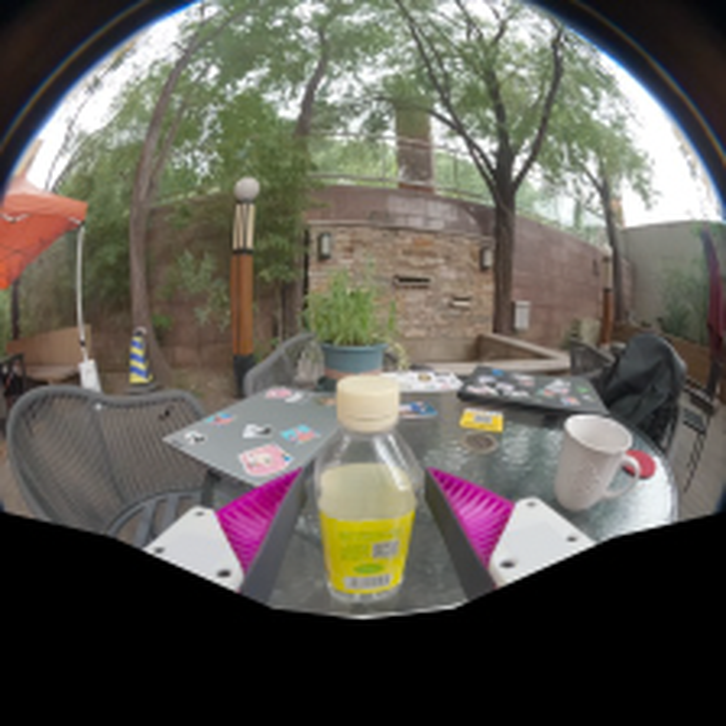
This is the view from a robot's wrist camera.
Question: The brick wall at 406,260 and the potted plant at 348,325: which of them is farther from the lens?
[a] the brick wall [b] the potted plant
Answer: [a]

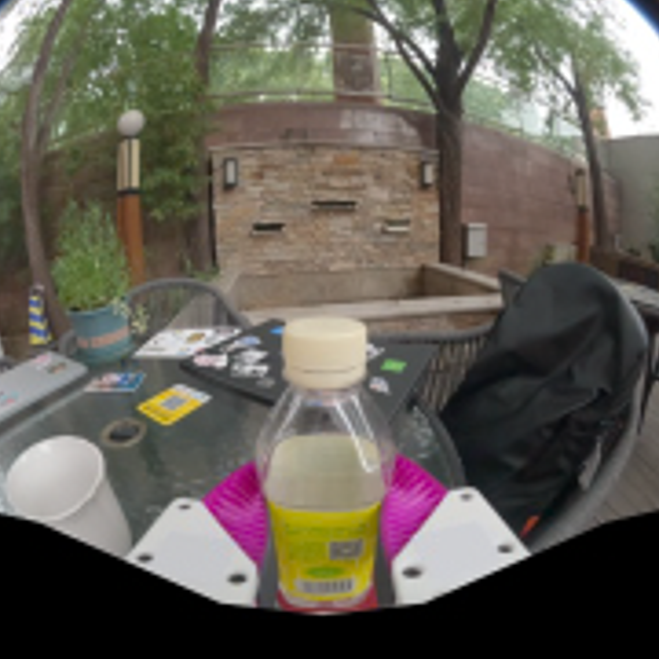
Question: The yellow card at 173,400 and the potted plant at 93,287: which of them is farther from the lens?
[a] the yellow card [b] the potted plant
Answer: [b]

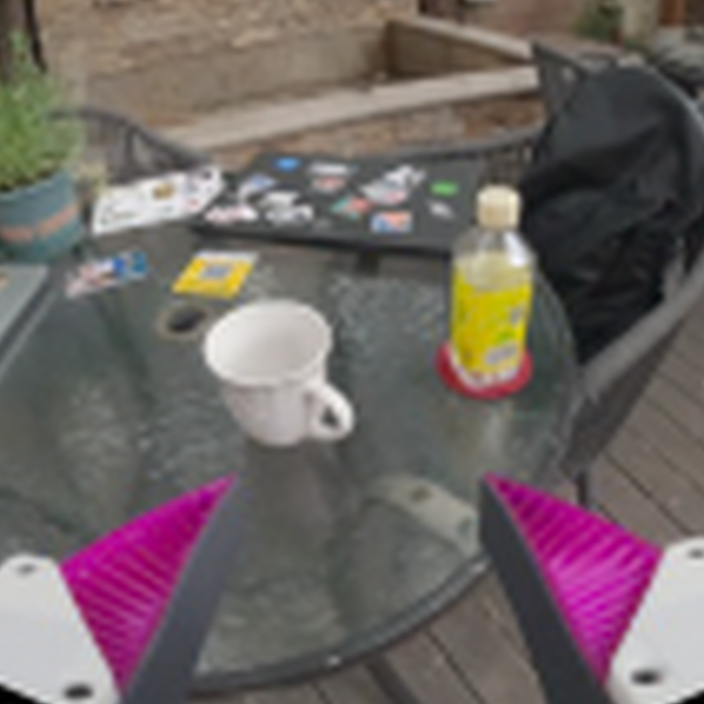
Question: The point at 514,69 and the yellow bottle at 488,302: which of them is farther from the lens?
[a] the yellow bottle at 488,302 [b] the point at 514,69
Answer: [b]

